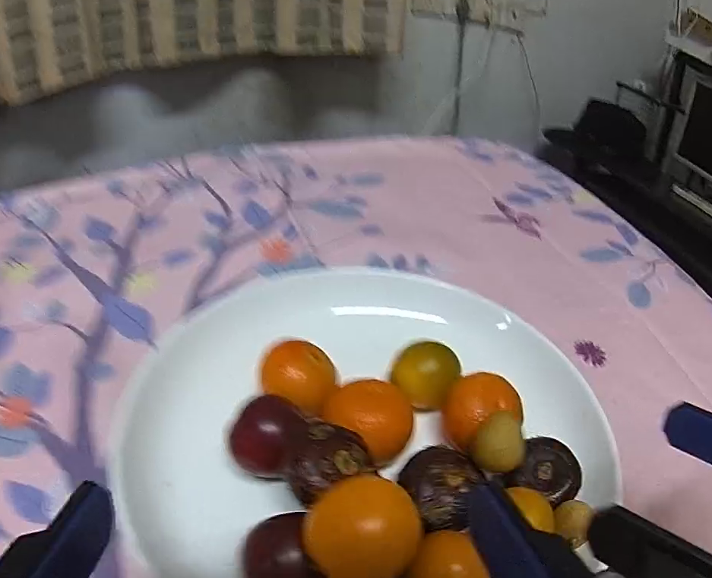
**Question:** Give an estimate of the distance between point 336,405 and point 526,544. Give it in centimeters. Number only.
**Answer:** 14.0

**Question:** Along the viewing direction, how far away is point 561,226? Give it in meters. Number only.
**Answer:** 0.478

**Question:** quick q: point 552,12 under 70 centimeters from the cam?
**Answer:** No.

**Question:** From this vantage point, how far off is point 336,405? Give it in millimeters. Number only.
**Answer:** 214

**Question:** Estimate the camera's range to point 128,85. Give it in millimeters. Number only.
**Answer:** 769

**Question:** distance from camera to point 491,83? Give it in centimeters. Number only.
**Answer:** 109.0

